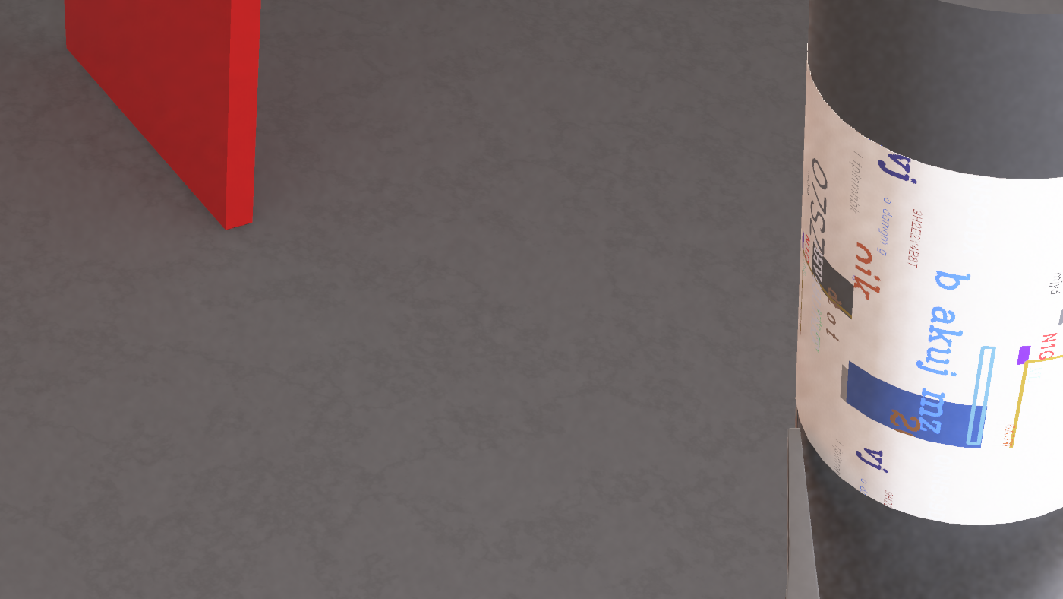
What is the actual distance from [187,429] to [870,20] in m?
1.426

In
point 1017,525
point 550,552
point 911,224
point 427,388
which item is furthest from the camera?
point 427,388

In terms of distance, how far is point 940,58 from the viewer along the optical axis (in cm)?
30.5

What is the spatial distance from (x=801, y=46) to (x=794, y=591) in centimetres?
227.4

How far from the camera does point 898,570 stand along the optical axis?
0.420 metres

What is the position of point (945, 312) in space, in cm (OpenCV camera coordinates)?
(9.3, 0.3, 34.9)

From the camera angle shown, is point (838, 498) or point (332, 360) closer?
point (838, 498)

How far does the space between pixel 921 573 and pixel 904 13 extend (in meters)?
0.174

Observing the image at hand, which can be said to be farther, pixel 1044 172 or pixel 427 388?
pixel 427 388

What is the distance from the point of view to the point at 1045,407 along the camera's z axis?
36.7 centimetres

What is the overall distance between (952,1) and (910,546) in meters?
0.168

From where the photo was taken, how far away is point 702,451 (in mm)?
1745

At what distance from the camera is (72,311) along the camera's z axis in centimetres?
178.2

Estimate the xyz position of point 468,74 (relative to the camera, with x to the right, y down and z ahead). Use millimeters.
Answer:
(-94, -338, 2335)

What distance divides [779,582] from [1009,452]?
1.260 m

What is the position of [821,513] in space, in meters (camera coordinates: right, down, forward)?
(0.081, 0.059, 0.432)

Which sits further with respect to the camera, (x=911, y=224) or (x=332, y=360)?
(x=332, y=360)

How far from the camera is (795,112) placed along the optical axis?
2385 mm

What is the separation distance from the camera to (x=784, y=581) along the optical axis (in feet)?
5.269

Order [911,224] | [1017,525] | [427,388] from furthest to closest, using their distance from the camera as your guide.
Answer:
[427,388] → [1017,525] → [911,224]

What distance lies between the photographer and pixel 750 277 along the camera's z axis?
202.3 centimetres

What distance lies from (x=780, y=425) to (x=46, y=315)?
849mm

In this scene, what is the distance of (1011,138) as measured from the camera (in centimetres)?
31.1
